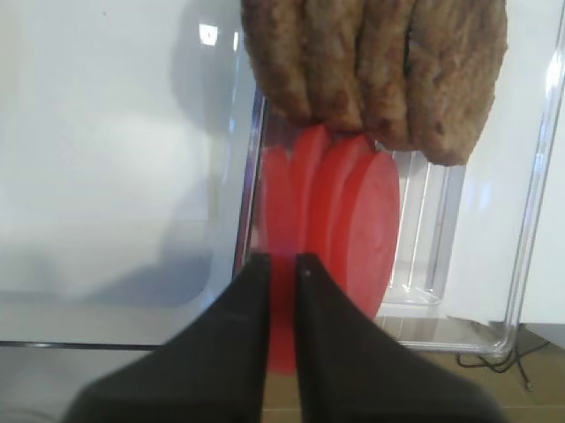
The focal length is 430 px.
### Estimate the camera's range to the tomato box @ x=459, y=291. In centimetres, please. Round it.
25 cm.

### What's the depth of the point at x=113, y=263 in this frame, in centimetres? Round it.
20 cm.

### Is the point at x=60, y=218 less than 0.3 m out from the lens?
Yep.

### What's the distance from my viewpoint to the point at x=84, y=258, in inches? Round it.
8 in.

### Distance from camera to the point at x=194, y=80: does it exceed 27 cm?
Nope.

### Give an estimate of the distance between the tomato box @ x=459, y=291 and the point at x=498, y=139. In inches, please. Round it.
4 in.

